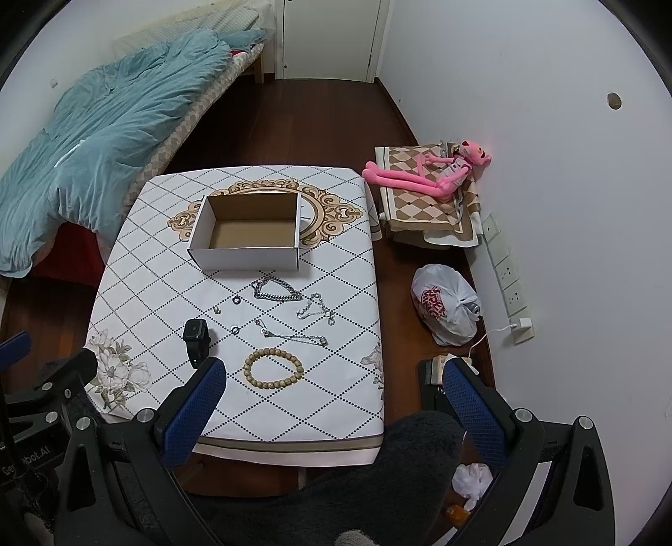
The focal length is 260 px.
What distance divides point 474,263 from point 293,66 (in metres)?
2.30

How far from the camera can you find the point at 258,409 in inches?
13.33

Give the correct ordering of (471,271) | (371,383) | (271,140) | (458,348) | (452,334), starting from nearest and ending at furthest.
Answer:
(371,383) → (452,334) → (458,348) → (471,271) → (271,140)

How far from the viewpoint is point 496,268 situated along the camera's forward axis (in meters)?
0.76

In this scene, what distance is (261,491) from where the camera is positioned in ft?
1.96

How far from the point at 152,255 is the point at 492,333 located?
101.6cm

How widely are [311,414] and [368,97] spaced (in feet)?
7.48

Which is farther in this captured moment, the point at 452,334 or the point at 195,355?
the point at 452,334

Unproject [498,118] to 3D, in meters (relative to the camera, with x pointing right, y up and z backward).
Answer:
(0.560, 0.572, -0.614)

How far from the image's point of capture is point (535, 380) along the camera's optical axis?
544 millimetres

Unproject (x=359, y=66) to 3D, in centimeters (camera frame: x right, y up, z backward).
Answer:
(23.2, 203.5, -176.8)

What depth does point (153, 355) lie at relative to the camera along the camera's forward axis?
0.35 meters

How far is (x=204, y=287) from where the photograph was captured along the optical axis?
16.31 inches

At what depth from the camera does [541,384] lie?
0.52 metres

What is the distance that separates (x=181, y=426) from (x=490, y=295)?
94.9cm

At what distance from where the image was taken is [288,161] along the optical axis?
1.24m

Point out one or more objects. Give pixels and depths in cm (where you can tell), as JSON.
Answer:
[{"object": "heavy silver chain", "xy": [275, 290]}, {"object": "pink plush toy", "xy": [449, 185], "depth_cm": 76.5}, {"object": "wooden bead bracelet", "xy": [273, 371]}, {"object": "patterned table", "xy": [147, 269], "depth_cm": 41.6}, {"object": "power strip", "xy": [506, 273], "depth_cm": 70.8}, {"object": "dark fuzzy seat", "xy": [357, 483], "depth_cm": 28.5}]

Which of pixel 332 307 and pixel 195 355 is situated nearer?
pixel 195 355
